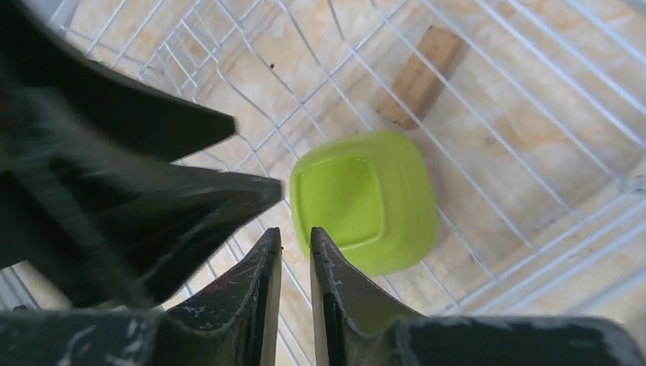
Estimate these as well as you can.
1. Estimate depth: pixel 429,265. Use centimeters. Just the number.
29.8
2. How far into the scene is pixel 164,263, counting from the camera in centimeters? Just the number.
15.8
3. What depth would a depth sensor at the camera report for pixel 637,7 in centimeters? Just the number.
25.5
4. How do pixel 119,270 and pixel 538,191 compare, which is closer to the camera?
pixel 119,270
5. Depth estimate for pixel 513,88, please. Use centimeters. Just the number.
28.3
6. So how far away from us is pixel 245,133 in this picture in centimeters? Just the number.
38.0
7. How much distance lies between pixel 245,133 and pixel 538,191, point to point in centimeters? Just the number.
25.0
